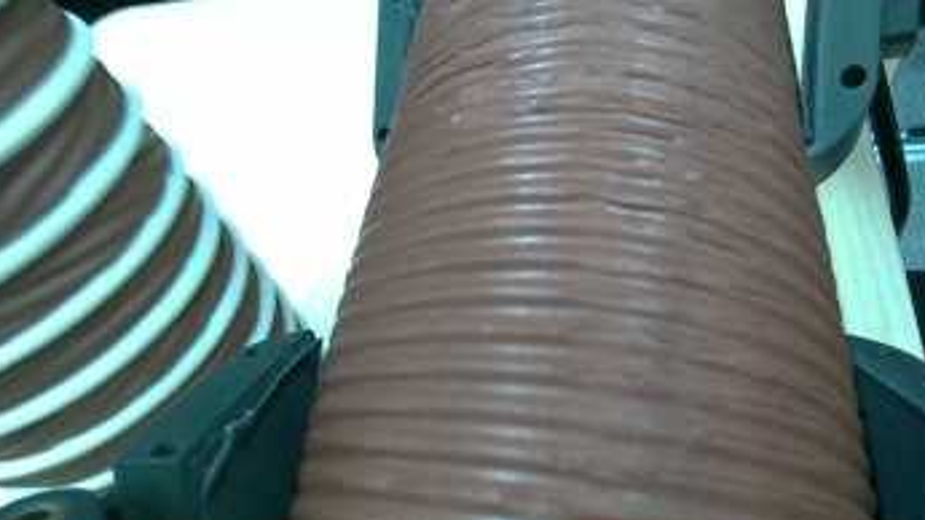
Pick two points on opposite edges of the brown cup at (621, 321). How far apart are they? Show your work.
Real size ~ 6.2 cm
Opposite edges: (339, 321), (840, 321)
Apparent size = 840 - 339 = 501 px
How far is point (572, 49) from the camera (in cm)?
7.2
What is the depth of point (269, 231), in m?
0.282
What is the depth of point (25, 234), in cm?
10.1
